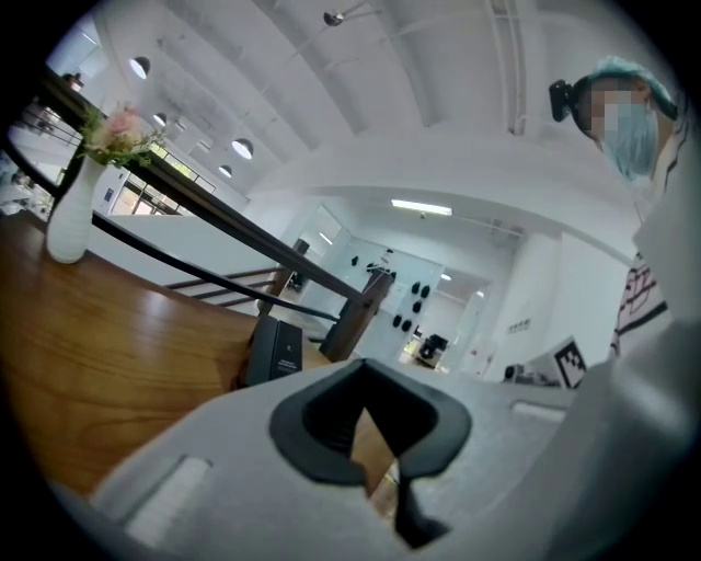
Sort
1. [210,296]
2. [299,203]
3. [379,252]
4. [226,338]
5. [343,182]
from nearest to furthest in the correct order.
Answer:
1. [226,338]
2. [210,296]
3. [343,182]
4. [299,203]
5. [379,252]

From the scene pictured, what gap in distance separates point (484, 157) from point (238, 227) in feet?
7.762

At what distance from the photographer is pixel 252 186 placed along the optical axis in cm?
500.3

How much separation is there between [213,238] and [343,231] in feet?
11.298

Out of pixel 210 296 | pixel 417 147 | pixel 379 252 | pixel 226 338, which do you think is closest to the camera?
pixel 226 338

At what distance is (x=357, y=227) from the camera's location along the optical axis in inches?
184.30

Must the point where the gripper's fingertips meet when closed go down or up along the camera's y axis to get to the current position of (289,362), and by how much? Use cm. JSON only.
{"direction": "down", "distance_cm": 13.9}

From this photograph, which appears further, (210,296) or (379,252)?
(379,252)

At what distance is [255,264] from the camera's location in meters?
2.035

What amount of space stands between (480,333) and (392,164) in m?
3.120

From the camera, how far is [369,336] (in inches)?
137.06

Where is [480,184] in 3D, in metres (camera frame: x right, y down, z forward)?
(1.191, -0.924, 1.265)

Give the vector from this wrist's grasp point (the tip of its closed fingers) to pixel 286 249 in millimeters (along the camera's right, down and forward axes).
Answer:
(-311, -182, 558)

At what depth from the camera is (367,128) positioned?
9.332 feet

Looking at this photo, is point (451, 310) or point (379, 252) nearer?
point (451, 310)

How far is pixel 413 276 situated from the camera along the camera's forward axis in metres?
3.585

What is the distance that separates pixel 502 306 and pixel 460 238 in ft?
5.444

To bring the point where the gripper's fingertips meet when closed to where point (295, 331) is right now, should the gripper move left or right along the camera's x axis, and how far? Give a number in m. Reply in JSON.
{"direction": "left", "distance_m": 0.182}

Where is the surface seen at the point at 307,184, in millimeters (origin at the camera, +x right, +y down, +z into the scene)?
(-996, -1879, 2945)

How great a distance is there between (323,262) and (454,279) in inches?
129.30

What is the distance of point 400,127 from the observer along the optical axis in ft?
7.596

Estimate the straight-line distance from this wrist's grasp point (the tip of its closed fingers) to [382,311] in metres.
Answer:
3.578

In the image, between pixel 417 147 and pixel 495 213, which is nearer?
pixel 495 213

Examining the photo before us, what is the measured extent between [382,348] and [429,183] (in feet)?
9.900

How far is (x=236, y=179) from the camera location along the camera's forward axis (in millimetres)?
4498

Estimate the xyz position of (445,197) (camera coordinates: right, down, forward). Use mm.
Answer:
(908, -850, 1505)

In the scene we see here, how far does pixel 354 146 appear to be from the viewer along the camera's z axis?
275.3 centimetres
